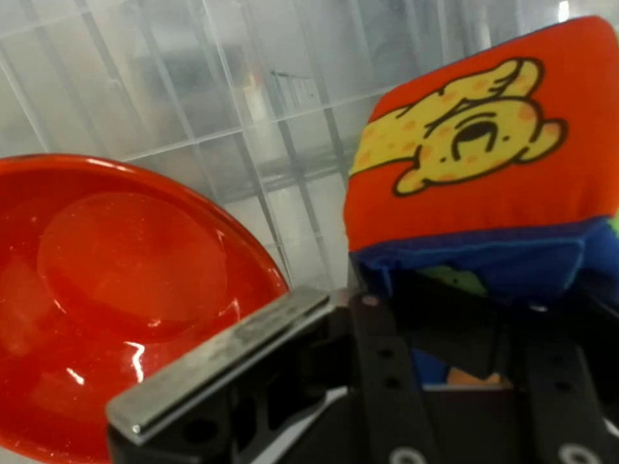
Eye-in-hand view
Comparing point (x=344, y=19) and the bowl near (x=122, y=270), the smaller distance from the camera belongs to point (x=344, y=19).
In the comparison between point (x=342, y=313) and point (x=500, y=393), the closer to the camera is point (x=500, y=393).
Looking through the camera, point (x=105, y=193) is about 21.0cm away.
Looking through the camera, point (x=249, y=189) is about 21.2cm away.
Measured from the camera, point (x=555, y=434) is 7.4cm away.
